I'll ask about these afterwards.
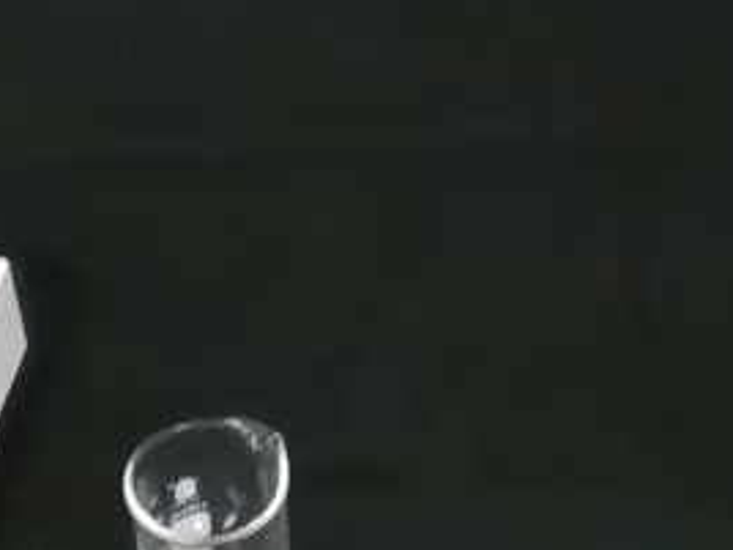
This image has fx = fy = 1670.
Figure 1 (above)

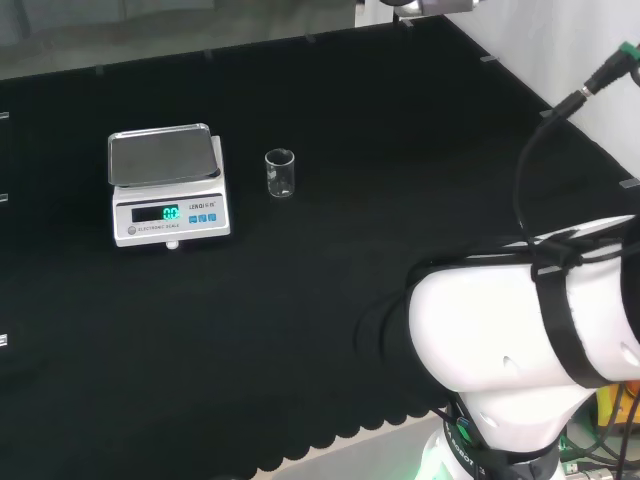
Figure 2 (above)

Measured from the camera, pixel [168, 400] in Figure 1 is 26.1 in away.
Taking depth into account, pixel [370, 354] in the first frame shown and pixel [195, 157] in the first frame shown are 6.0 in apart.
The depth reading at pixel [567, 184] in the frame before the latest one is 30.0 in.
